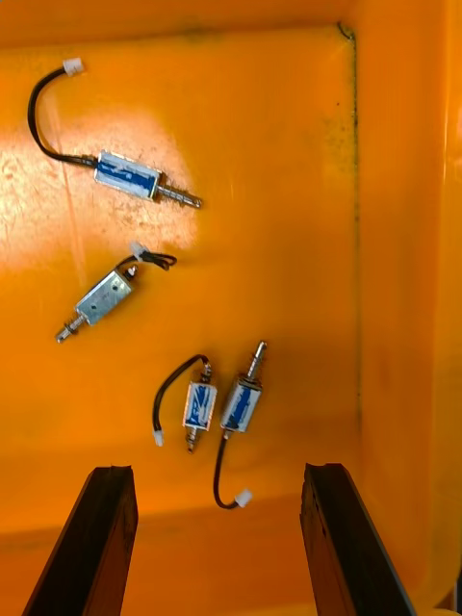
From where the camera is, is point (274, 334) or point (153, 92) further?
point (274, 334)

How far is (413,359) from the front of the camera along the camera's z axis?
170 mm

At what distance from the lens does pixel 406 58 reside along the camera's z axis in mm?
153

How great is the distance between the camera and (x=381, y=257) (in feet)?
0.62

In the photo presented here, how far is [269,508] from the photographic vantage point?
0.784 feet

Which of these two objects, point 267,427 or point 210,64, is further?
point 267,427

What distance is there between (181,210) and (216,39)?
0.08m

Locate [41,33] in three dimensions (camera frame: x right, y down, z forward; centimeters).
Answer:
(-8.2, -12.1, 17.0)

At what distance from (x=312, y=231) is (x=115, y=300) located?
0.368 feet

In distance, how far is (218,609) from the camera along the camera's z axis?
183 millimetres

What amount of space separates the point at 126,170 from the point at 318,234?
10.6 cm

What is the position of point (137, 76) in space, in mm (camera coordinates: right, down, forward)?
(-42, -110, 186)

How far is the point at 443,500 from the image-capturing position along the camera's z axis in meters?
0.17

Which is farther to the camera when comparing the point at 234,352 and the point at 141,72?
the point at 234,352

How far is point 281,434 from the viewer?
0.764 feet

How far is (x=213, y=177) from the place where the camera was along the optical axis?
19.9cm

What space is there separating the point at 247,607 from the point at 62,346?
0.16 m

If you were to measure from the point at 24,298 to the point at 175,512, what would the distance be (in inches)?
6.33

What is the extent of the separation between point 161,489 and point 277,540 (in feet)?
0.25

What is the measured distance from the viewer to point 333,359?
0.23 m

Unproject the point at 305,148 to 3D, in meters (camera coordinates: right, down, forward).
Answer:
(0.044, -0.079, 0.199)
